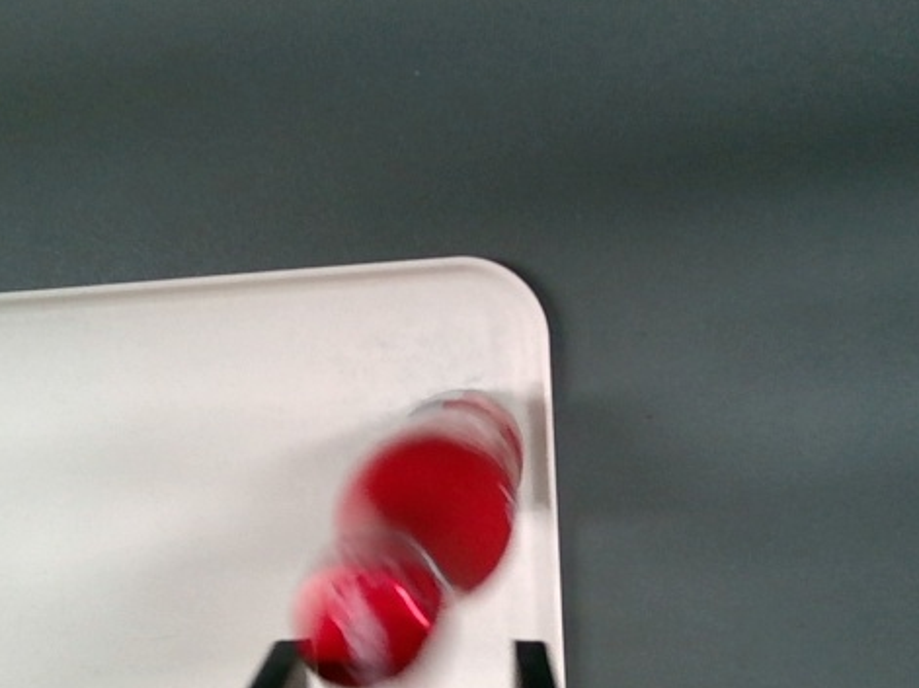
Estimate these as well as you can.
Seen from the wrist camera, the coke bottle @ (408, 540) sits off the gripper axis vertically, at 21 millimeters up.
The axial distance from the jaws to the coke bottle @ (408, 540) is 30 millimeters.
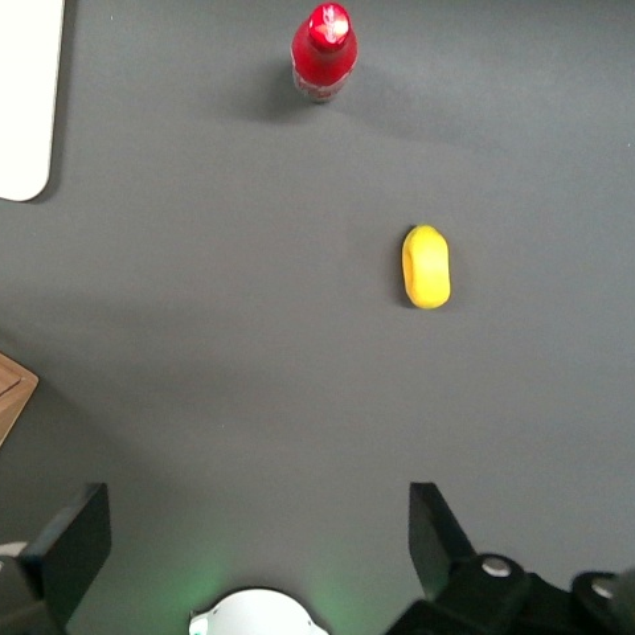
Seen from the wrist camera, the bottle @ (323, 49) sits off the gripper axis vertically, at 206 millimeters up.
The axial distance from the jaws to the bottle @ (323, 49) is 207 millimeters.
